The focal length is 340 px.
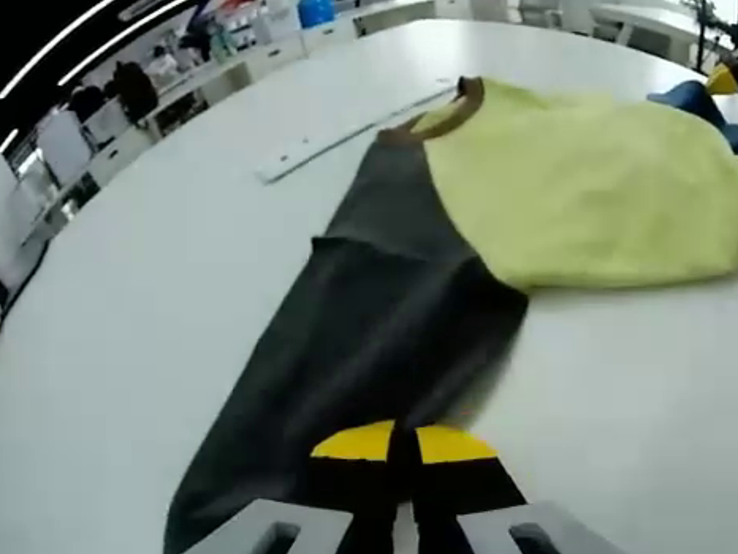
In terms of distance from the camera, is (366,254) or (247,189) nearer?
(366,254)

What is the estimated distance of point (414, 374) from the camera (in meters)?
0.130

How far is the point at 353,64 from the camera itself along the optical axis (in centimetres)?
56.0

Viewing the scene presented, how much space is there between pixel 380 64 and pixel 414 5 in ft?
8.032

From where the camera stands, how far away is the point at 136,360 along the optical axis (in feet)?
0.694

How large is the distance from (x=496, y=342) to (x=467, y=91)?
25.8cm

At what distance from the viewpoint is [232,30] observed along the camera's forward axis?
13.548ft

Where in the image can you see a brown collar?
[452, 106]

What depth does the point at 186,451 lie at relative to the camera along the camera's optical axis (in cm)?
15.3

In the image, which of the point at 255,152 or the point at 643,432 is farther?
the point at 255,152

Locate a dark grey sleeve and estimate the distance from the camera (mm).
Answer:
(353, 336), 151 mm

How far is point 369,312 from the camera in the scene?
15.8 cm

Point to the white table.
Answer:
(670, 415)

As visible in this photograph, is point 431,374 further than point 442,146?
No

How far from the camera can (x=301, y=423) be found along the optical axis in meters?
0.129

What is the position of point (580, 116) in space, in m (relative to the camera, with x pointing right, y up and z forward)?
(0.182, 0.144, 0.227)

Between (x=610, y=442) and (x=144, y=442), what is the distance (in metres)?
0.258

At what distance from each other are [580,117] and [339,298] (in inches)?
9.93

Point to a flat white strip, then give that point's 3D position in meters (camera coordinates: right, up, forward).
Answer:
[338,138], at (-0.034, 0.144, 0.330)

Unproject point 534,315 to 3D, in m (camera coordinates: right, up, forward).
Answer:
(0.081, -0.019, 0.149)

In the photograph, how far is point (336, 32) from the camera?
1.826 metres
